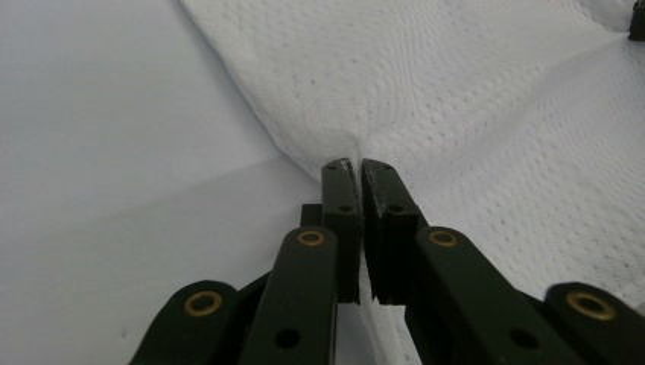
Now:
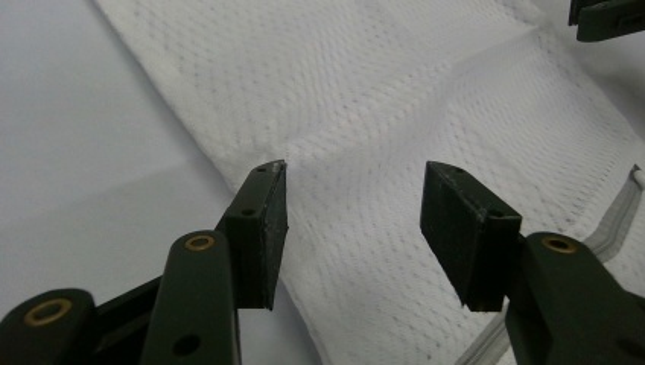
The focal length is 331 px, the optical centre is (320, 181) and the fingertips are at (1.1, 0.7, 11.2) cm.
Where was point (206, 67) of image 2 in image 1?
[284, 51]
